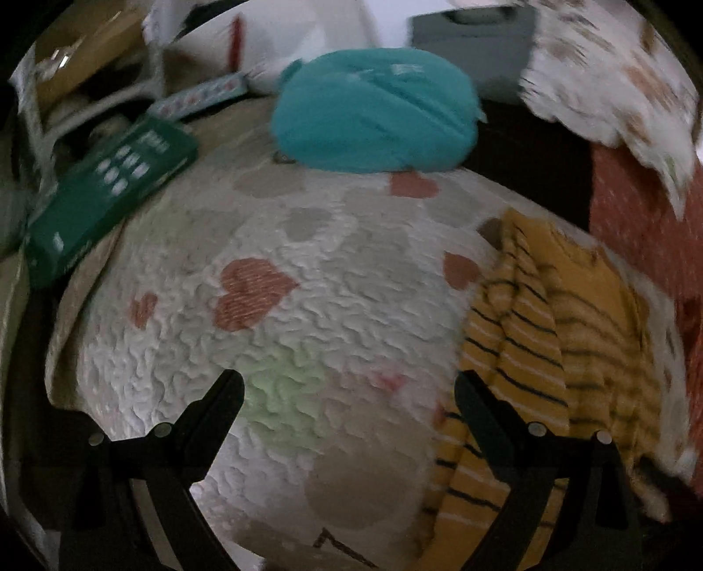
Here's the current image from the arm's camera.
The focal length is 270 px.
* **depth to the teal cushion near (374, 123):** 34 cm
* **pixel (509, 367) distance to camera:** 22 cm
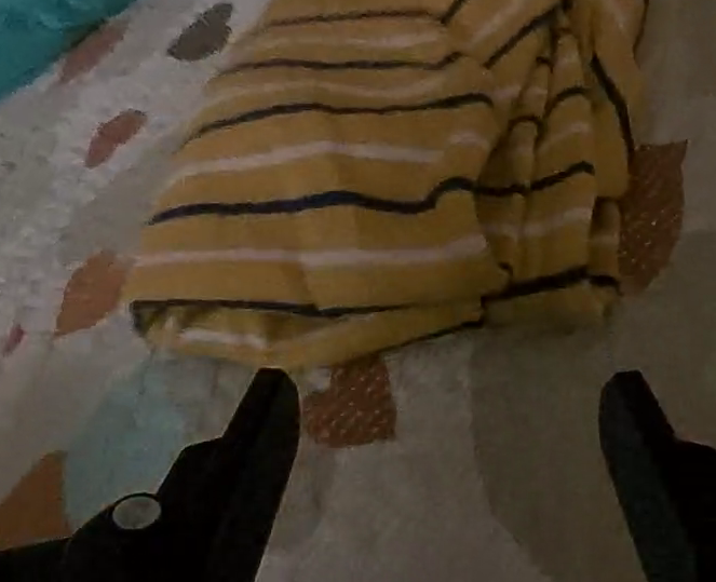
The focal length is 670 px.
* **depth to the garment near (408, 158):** 24 cm
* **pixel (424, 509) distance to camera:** 22 cm
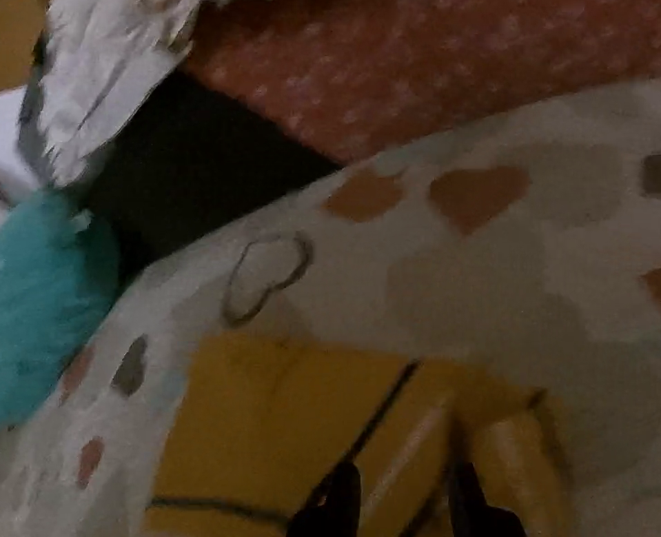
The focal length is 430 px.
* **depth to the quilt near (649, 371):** 18 cm
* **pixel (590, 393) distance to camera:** 19 cm
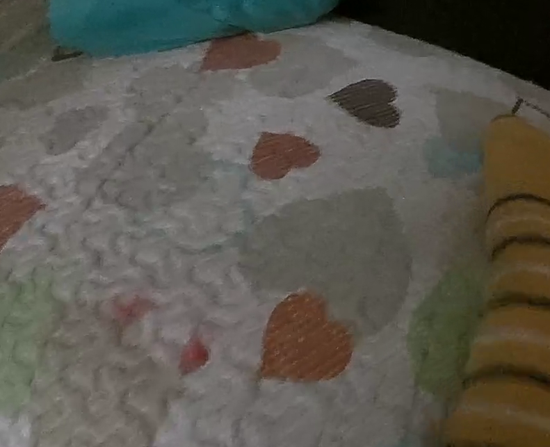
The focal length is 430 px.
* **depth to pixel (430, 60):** 47 cm
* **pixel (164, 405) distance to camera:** 21 cm
